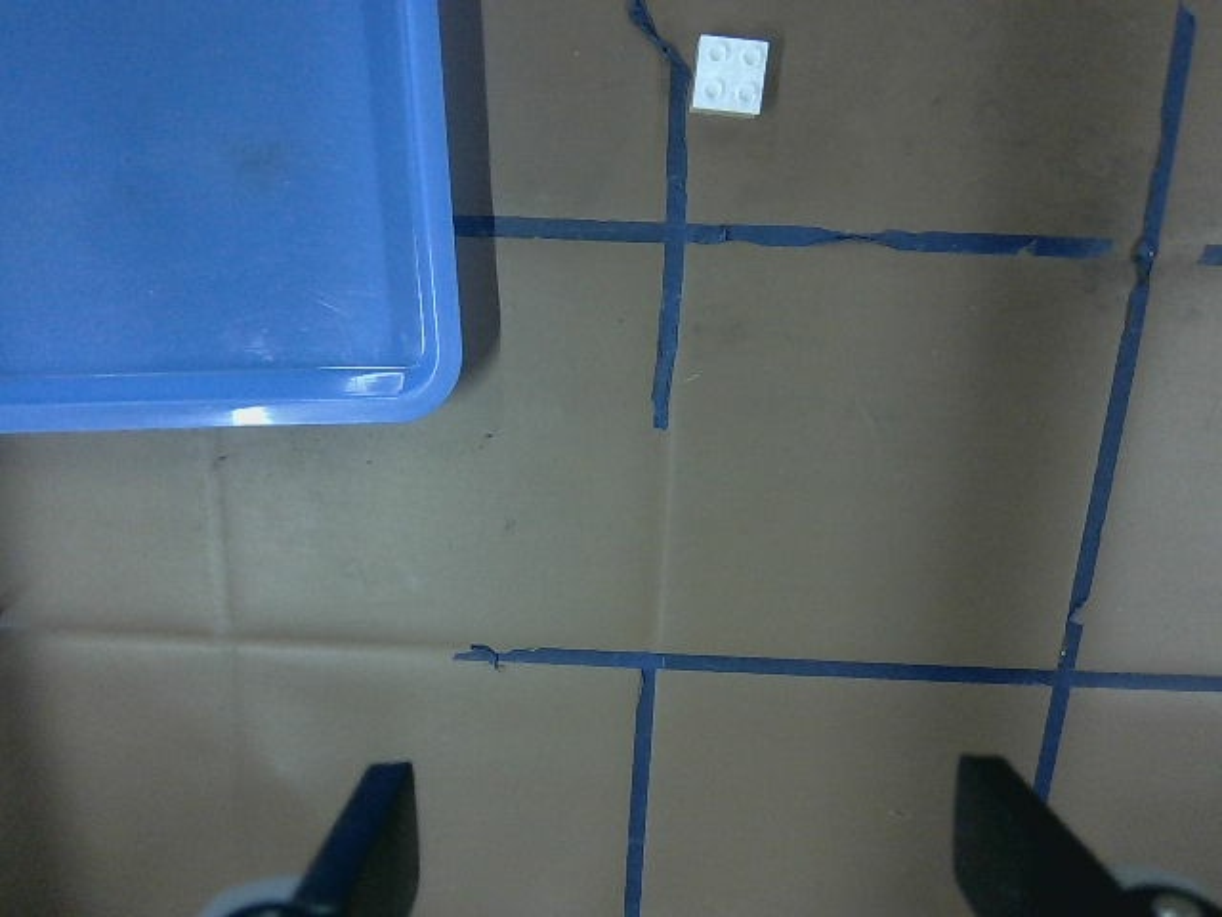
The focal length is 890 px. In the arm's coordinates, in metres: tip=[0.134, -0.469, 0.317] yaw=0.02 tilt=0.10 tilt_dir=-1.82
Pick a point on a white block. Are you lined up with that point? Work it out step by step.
White block: pixel (732, 65)
Spot straight below the gripper: (652, 442)
Error right in the image: about 0.040 m
Error up in the image: about 0.182 m
Image right, in the arm's axes = (cos(yaw), sin(yaw)) = (cos(0.02), sin(0.02)) = (1.000, 0.020)
Image up, in the arm's axes = (-sin(yaw), cos(yaw)) = (-0.020, 1.000)
Move = error right * image right + error up * image up = 0.040 * (1.000, 0.020) + 0.182 * (-0.020, 1.000) = (0.036, 0.183) m
New position = tip + move = (0.134, -0.469) + (0.036, 0.183) = (0.170, -0.286) m
Length of the move = sqrt(0.036^2 + 0.183^2) = 0.187 m
Lined up (within 0.02 m)? 0.187 >= 0.02, so no
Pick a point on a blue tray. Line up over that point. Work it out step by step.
Blue tray: pixel (226, 224)
Spot straight below the gripper: (652, 442)
Error right in the image: about -0.217 m
Error up in the image: about 0.120 m
Image right, in the arm's axes = (cos(yaw), sin(yaw)) = (cos(0.02), sin(0.02)) = (1.000, 0.020)
Image up, in the arm's axes = (-sin(yaw), cos(yaw)) = (-0.020, 1.000)
Move = error right * image right + error up * image up = -0.217 * (1.000, 0.020) + 0.120 * (-0.020, 1.000) = (-0.219, 0.116) m
New position = tip + move = (0.134, -0.469) + (-0.219, 0.116) = (-0.085, -0.353) m
Length of the move = sqrt((-0.219)^2 + 0.116^2) = 0.248 m
Lined up before moving (within 0.02 m)? 0.248 >= 0.02, so no
